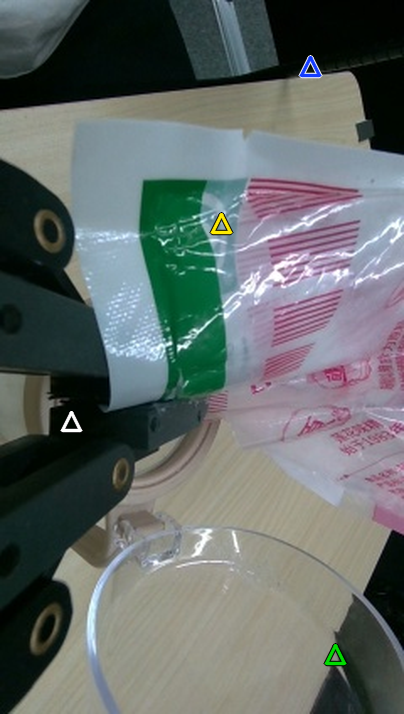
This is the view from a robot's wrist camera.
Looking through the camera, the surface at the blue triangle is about 13 inches away.
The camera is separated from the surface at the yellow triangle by 3 inches.
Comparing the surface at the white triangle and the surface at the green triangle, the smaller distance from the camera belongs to the surface at the white triangle.
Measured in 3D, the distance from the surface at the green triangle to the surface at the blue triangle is 16 inches.
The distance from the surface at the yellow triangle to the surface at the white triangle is 2 inches.
